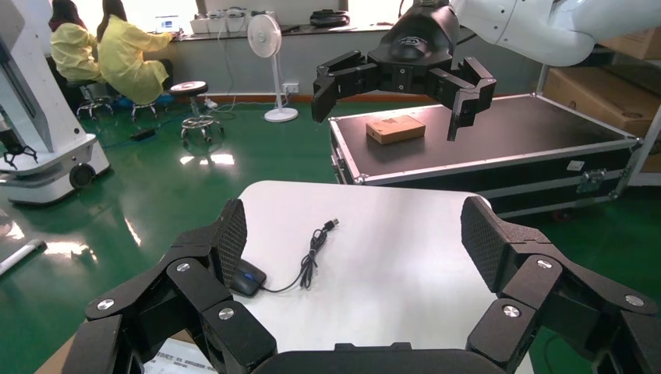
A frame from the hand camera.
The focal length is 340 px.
Which of the point at (594, 157) and the point at (385, 276) is at the front, depth-wise?
Answer: point at (385, 276)
the depth at the point at (323, 238) (cm)? Number only.
Answer: 71
Checking: how far is the point at (312, 249) from my camera right now (cm)? Number only.
Answer: 69
Would you say the point at (184, 146) sits under 190 cm away from the camera? Return a boolean.
Answer: false
Can you tell how far the point at (387, 252) is from the camera (cm)? Number only.
Answer: 69
